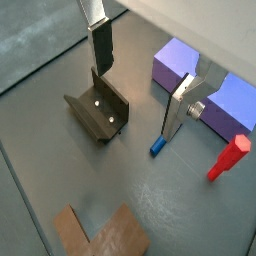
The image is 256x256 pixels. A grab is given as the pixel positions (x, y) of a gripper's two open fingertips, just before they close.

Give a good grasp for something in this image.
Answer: [[219, 142], [243, 170]]

